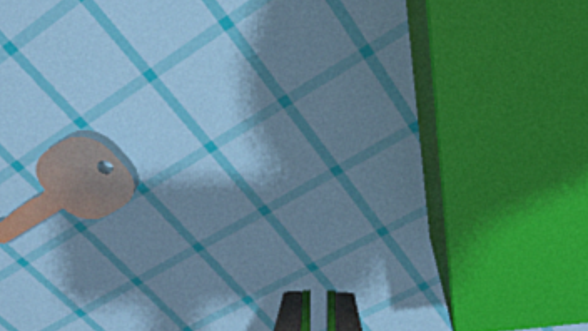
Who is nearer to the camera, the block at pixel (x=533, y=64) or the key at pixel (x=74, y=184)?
The block is nearer.

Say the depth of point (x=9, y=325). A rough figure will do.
It's 17 centimeters away.

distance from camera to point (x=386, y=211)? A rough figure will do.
The depth is 14 centimeters.

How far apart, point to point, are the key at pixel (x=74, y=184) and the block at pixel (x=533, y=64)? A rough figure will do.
I get 11 centimeters.

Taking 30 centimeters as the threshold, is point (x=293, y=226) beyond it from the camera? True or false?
False.

